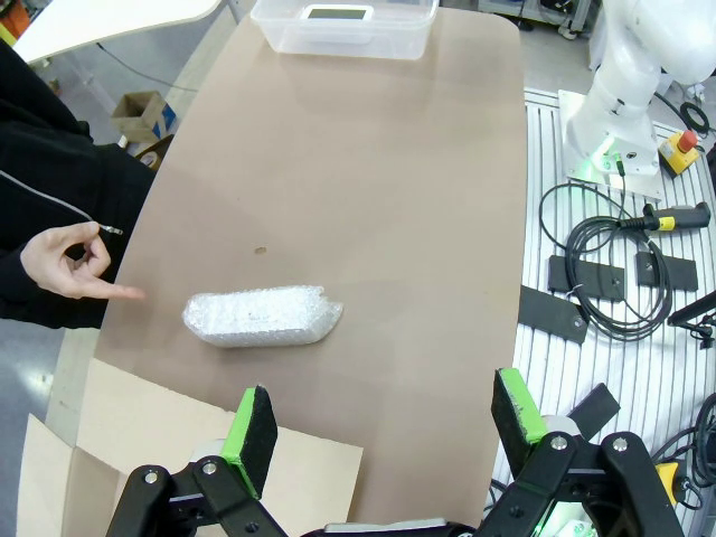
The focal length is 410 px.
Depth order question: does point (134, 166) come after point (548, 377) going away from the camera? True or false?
True
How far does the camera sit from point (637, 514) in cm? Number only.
6.1
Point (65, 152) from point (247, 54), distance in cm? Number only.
40.1
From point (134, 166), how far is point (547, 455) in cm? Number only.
82.8
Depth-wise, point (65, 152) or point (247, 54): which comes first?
point (65, 152)
